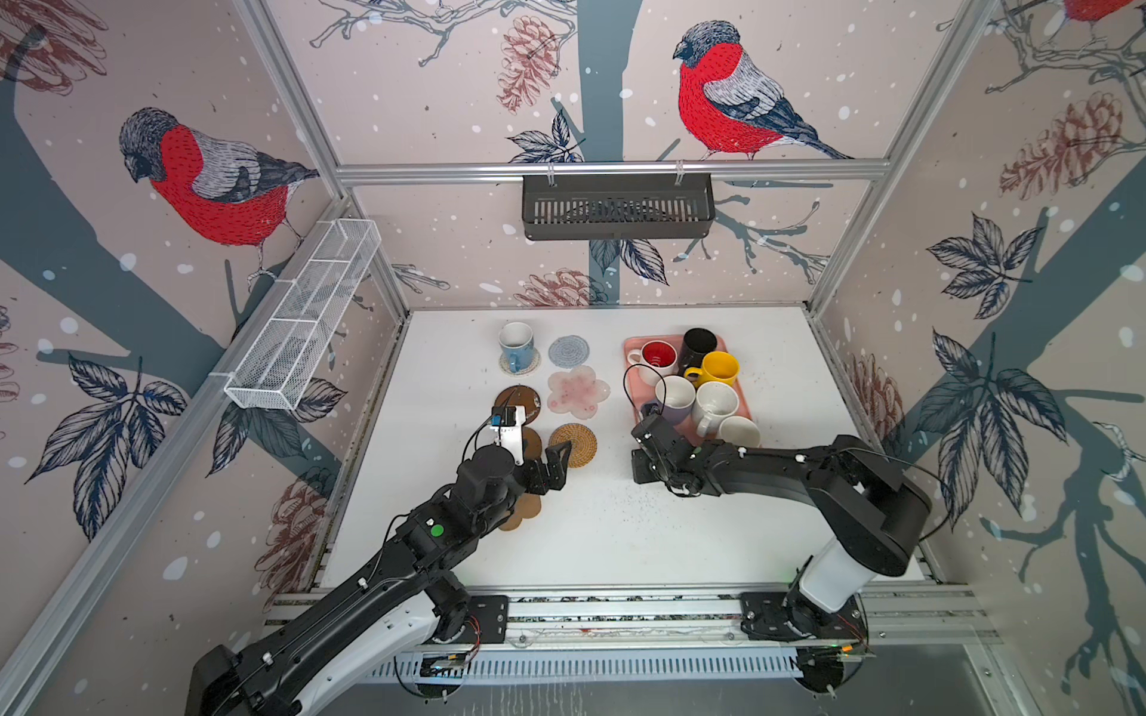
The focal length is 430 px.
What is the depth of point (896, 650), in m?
0.764
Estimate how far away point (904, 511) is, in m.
0.473
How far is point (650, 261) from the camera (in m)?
1.181
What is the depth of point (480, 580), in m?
0.805
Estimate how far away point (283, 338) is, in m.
0.753
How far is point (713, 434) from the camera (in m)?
0.914
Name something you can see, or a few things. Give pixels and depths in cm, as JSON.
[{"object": "pink flower resin coaster", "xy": [577, 391], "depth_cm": 105.2}, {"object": "blue woven round coaster", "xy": [569, 351], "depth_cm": 112.6}, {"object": "beige woven round coaster", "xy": [537, 360], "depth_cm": 111.8}, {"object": "aluminium front rail", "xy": [569, 620], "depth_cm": 75.8}, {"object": "white mesh wire shelf", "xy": [268, 379], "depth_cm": 69.9}, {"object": "yellow mug", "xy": [717, 366], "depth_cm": 101.9}]
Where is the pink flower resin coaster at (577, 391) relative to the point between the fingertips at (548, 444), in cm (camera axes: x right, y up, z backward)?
4.5, 6.2, -28.3
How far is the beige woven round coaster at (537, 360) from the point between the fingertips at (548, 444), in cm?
38.0
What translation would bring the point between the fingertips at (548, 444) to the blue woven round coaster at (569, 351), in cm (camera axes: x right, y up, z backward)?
2.3, 16.0, -35.7
